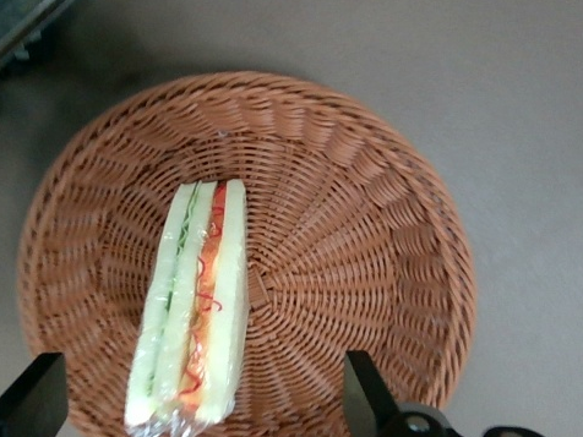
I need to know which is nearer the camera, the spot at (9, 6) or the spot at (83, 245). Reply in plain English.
That would be the spot at (9, 6).
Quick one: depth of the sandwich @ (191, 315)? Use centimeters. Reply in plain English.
Around 26.6 cm.
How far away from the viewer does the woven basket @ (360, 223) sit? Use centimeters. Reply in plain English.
33.0 cm from the camera.
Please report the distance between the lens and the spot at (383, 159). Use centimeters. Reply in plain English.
I'd estimate 28.7 cm.
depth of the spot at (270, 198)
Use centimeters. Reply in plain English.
Roughly 32.6 cm from the viewpoint.
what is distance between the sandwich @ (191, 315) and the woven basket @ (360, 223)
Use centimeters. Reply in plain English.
13.2 cm or so.
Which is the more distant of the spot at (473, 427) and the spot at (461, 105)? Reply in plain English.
It's the spot at (473, 427).
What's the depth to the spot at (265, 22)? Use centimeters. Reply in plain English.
The depth is 31.6 cm.
